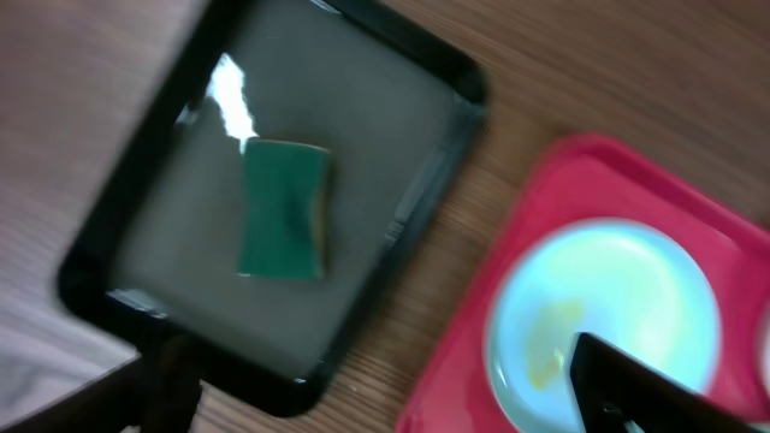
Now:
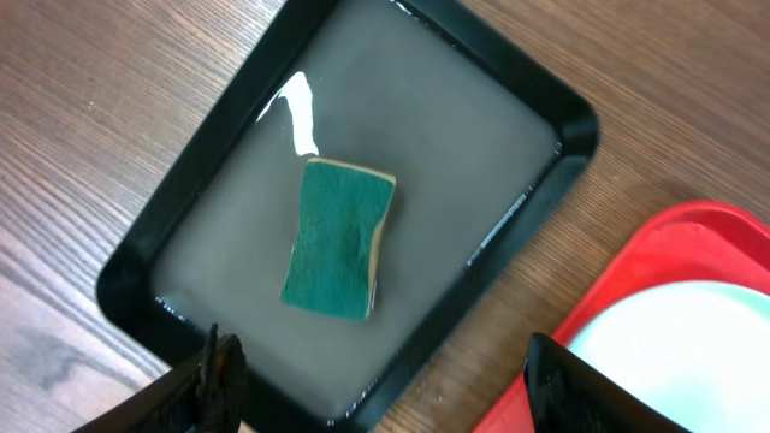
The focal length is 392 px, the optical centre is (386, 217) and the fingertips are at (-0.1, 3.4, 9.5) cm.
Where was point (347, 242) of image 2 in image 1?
[291, 211]
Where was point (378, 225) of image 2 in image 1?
[316, 191]
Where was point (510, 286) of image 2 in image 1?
[442, 233]
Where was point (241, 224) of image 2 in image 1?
[190, 211]
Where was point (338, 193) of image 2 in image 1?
[277, 166]
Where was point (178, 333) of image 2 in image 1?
[141, 321]
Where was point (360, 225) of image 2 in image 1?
[300, 193]
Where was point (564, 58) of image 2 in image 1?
[457, 29]
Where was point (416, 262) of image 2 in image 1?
[356, 223]
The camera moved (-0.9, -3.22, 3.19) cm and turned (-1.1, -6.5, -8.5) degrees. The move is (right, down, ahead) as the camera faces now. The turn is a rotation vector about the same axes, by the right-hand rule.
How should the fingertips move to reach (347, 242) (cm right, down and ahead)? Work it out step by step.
In image 1: (291, 211)
Lens distortion: small
With the camera's turn undone = (291, 211) rotated by (1.1, 6.5, 8.5) degrees = (339, 193)
Shift in y = 193 - 242 = -49 px
Pixels from centre = 193 - 217 = -24 px
Depth = (focal length · move down - pixels from centre · move ahead) / shift = (392 · (-3.22) - (-24) · 3.19) / (-49) = (-1262.24 - (-76.56)) / (-49) = -1185.68 / (-49) = 24.2 cm
Right of the camera = (x - centre x) · depth / focal length = (347 - 386) · 24.2 / 392 = -2.4 cm
Down from the camera = (y - centre y) · depth / focal length = (242 - 217) · 24.2 / 392 = 1.5 cm
From the fingertips = (right, down, depth) - fingertips = (-2.4, 1.5, 24.2) - (-0.1, 3.4, 9.5) = (-2.3, -1.9, 14.7) cm
Between the fingers? no
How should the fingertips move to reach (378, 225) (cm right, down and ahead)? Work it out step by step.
In image 1: (316, 191)
Lens distortion: small
With the camera's turn undone = (316, 191) rotated by (1.1, 6.5, 8.5) degrees = (366, 177)
Shift in y = 177 - 225 = -48 px
Pixels from centre = 177 - 217 = -40 px
Depth = (focal length · move down - pixels from centre · move ahead) / shift = (392 · (-3.22) - (-40) · 3.19) / (-48) = (-1262.24 - (-127.6)) / (-48) = -1134.64 / (-48) = 23.6 cm
Right of the camera = (x - centre x) · depth / focal length = (378 - 386) · 23.6 / 392 = -0.5 cm
Down from the camera = (y - centre y) · depth / focal length = (225 - 217) · 23.6 / 392 = 0.5 cm
From the fingertips = (right, down, depth) - fingertips = (-0.5, 0.5, 23.6) - (-0.1, 3.4, 9.5) = (-0.4, -2.9, 14.1) cm
Between the fingers? no
